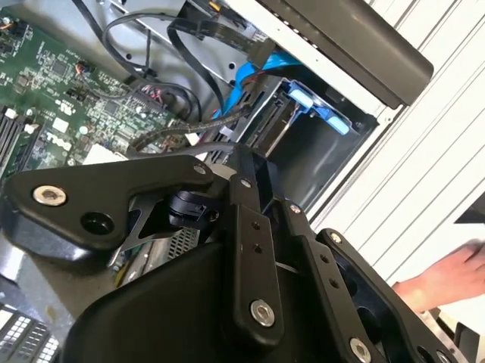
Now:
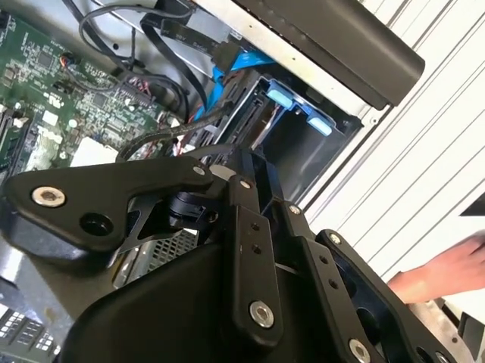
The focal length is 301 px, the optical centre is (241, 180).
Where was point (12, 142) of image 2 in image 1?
[22, 148]
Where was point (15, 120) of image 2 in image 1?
[26, 126]
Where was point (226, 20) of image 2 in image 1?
[256, 23]
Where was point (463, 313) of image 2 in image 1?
[458, 323]
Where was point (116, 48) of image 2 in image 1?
[129, 57]
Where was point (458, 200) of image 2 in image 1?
[454, 206]
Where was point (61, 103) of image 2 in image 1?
[73, 111]
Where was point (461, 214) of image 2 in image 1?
[456, 221]
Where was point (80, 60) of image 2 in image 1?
[94, 69]
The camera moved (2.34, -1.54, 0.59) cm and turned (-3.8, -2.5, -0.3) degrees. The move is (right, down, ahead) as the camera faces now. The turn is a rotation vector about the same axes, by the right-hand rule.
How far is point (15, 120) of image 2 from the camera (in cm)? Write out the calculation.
Same point in image 1: (26, 126)
Lens distortion: small
With the camera's turn undone = (26, 126) rotated by (3.8, 2.5, 0.3) degrees = (43, 106)
Disparity in x = 43 - 15 = 28 px
Pixels from centre = 43 - 241 = -198 px
Depth = (focal length * move right - pixels from centre * move ahead) / disparity = (301 * 2.34 - (-198) * 0.59) / 28 = (704.34 - (-116.82)) / 28 = 821.16 / 28 = 29.3 cm
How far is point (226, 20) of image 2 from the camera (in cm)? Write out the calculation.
Same point in image 1: (256, 23)
Lens distortion: small
With the camera's turn undone = (256, 23) rotated by (3.8, 2.5, 0.3) degrees = (271, -4)
Disparity in x = 271 - 226 = 45 px
Pixels from centre = 271 - 241 = 30 px
Depth = (focal length * move right - pixels from centre * move ahead) / disparity = (301 * 2.34 - 30 * 0.59) / 45 = (704.34 - 17.7) / 45 = 686.64 / 45 = 15.3 cm
